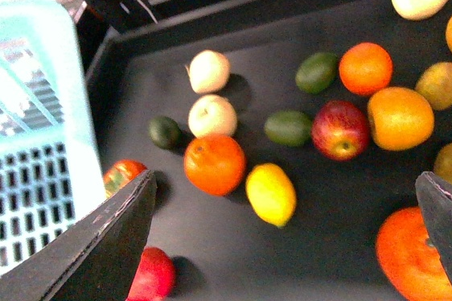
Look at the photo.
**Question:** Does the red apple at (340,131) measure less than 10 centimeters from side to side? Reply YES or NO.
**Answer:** YES

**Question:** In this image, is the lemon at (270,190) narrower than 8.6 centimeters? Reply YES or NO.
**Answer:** YES

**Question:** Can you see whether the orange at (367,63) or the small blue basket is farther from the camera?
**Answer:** the orange

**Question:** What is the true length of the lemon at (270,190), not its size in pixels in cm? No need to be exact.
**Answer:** approximately 9 centimeters

